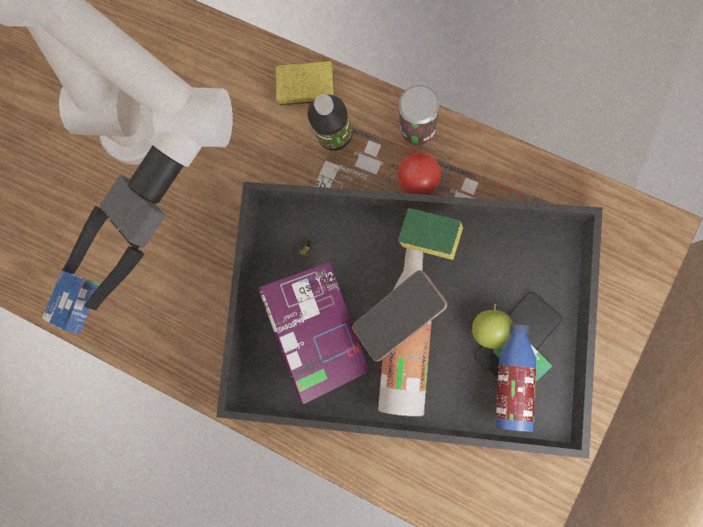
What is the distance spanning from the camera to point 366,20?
2115 millimetres

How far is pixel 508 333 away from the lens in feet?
3.41

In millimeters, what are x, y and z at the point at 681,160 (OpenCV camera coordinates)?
(1010, -316, 1966)

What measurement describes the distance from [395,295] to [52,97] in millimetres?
775

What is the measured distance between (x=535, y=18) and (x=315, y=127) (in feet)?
4.30

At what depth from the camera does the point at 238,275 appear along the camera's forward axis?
3.572 feet

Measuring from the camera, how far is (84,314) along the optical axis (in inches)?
40.22

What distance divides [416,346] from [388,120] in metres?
0.42

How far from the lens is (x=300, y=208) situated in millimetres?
1166

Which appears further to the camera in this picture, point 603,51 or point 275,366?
point 603,51

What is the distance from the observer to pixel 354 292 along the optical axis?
1139 mm

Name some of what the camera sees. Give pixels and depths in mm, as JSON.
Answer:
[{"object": "bottle", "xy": [330, 122], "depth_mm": 1057}, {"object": "book", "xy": [314, 331], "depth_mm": 1071}, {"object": "can", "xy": [418, 114], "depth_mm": 1043}]

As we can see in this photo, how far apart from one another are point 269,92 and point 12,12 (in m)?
0.46

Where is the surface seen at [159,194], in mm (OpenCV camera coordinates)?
(-301, -108, 1008)

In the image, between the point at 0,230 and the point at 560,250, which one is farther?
the point at 0,230

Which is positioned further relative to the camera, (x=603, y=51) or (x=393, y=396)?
(x=603, y=51)

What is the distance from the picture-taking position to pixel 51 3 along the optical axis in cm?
84.2

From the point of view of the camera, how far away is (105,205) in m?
1.04
